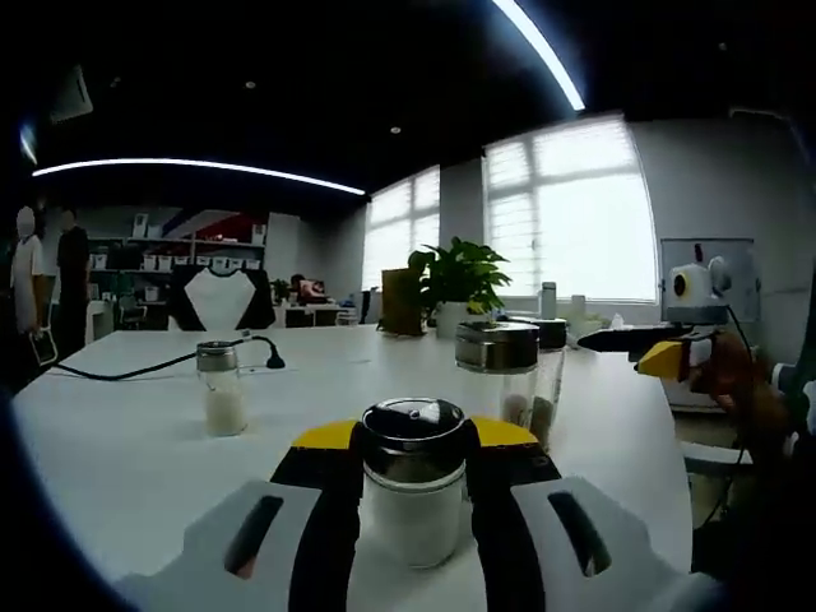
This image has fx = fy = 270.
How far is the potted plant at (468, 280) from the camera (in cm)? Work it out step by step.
Actual span ≈ 30.2 cm
Endpoints: (420, 297), (499, 271)
Apparent span = √((499 − 420)² + (297 − 271)²) = 83 px
Distance from the camera = focal length × actual span / apparent span = 270 × 30.2 / 83 = 98.2 cm
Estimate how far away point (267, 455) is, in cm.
17.8
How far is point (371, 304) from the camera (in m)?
2.033
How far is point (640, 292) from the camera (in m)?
1.588
